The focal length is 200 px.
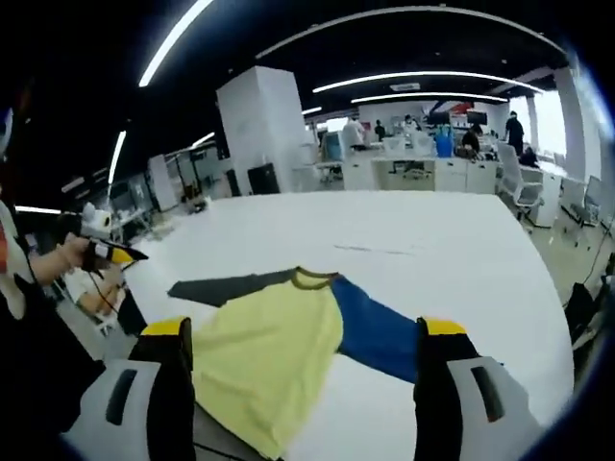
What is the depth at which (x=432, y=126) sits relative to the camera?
13.633 feet

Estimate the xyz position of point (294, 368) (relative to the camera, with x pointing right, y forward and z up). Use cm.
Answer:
(-1.6, 29.9, -24.1)

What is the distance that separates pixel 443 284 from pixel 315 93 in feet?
19.60

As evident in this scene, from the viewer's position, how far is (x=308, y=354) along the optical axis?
1.051 feet

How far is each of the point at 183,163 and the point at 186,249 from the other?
584.0cm

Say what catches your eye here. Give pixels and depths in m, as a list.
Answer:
- table (370, 251): 0.593 m

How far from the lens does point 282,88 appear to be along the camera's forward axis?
9.270 ft

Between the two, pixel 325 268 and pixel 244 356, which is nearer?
pixel 244 356

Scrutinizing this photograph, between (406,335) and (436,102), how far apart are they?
20.922 feet

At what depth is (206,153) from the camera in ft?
17.35

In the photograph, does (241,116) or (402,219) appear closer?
(402,219)

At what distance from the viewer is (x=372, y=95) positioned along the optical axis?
16.120 ft

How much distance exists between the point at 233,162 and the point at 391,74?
4093 millimetres

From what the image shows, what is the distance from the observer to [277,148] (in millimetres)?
2908

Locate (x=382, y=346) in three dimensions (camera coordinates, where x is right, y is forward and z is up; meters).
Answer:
(0.143, 0.303, -0.206)

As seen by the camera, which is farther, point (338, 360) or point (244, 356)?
point (244, 356)

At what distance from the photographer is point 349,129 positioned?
4006mm

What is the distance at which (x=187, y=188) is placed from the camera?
549.3 cm
